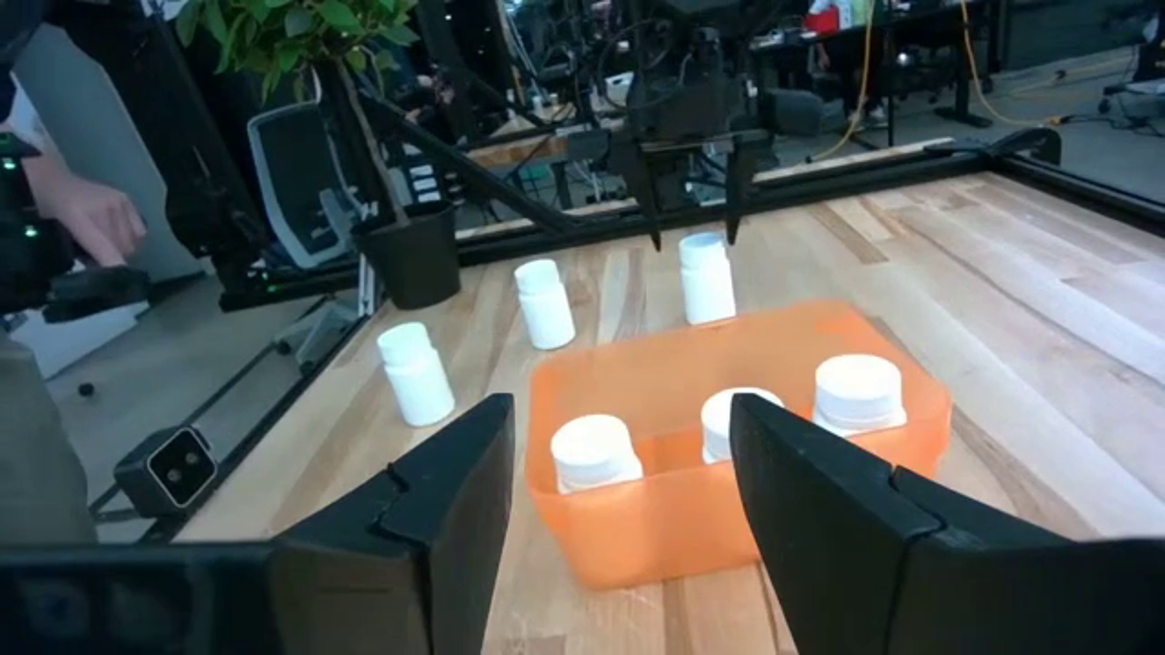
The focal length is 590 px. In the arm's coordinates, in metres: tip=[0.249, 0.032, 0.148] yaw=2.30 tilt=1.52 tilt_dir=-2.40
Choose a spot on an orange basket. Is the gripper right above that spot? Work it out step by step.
Orange basket: pixel (652, 528)
Spot straight below the gripper: below the picture
Offset right in the picture ≈ -0.012 m
Offset up in the picture ≈ 0.106 m
Picture right, in the arm's axes = (cos(yaw), sin(yaw)) = (cos(2.30), sin(2.30)) = (-0.666, 0.746)
Picture up, in the arm's axes = (-sin(yaw), cos(yaw)) = (-0.746, -0.666)
Move = offset right * picture right + offset up * picture up = -0.012 * (-0.666, 0.746) + 0.106 * (-0.746, -0.666) = (-0.071, -0.080) m
Target = tip + move = (0.249, 0.032) + (-0.071, -0.080) = (0.178, -0.048) m
Length of the move = sqrt((-0.071)^2 + (-0.080)^2) = 0.107 m
Lined up (within 0.02 m)? 0.107 >= 0.02, so no
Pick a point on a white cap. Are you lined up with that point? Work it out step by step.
White cap: pixel (860, 379)
Spot straight below the gripper: below the picture
Offset right in the picture ≈ 0.091 m
Offset up in the picture ≈ 0.137 m
Picture right, in the arm's axes = (cos(yaw), sin(yaw)) = (cos(2.30), sin(2.30)) = (-0.666, 0.746)
Picture up, in the arm's axes = (-sin(yaw), cos(yaw)) = (-0.746, -0.666)
Move = offset right * picture right + offset up * picture up = 0.091 * (-0.666, 0.746) + 0.137 * (-0.746, -0.666) = (-0.163, -0.023) m
Target = tip + move = (0.249, 0.032) + (-0.163, -0.023) = (0.086, 0.009) m
Length of the move = sqrt((-0.163)^2 + (-0.023)^2) = 0.165 m
Lined up (within 0.02 m)? 0.165 >= 0.02, so no
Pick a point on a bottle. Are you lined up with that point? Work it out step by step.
Bottle: pixel (414, 370)
Spot straight below the gripper: below the picture
Offset right in the picture ≈ -0.164 m
Offset up in the picture ≈ 0.286 m
Picture right, in the arm's axes = (cos(yaw), sin(yaw)) = (cos(2.30), sin(2.30)) = (-0.666, 0.746)
Picture up, in the arm's axes = (-sin(yaw), cos(yaw)) = (-0.746, -0.666)
Move = offset right * picture right + offset up * picture up = -0.164 * (-0.666, 0.746) + 0.286 * (-0.746, -0.666) = (-0.104, -0.313) m
Target = tip + move = (0.249, 0.032) + (-0.104, -0.313) = (0.145, -0.281) m
Length of the move = sqrt((-0.104)^2 + (-0.313)^2) = 0.330 m
Lined up (within 0.02 m)? 0.330 >= 0.02, so no
